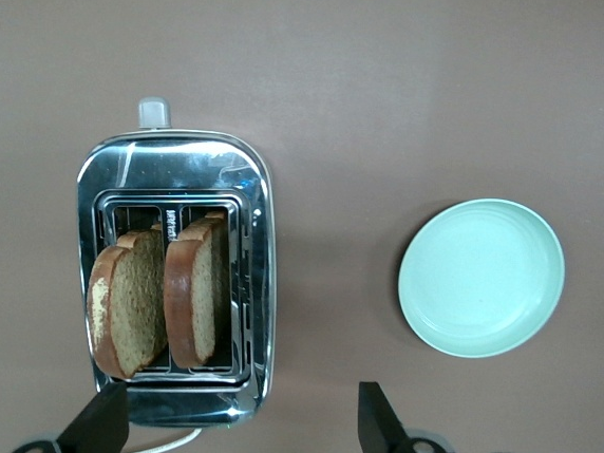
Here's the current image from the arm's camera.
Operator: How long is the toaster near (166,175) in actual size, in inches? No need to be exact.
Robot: 10 in.
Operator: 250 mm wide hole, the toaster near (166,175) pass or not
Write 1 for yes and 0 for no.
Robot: 1
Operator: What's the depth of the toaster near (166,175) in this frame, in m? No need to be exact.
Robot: 0.30 m.
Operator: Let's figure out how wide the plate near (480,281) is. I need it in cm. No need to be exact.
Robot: 20 cm.
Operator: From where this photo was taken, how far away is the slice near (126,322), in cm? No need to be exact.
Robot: 30 cm.
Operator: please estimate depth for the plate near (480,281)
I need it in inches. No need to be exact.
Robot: 20 in.
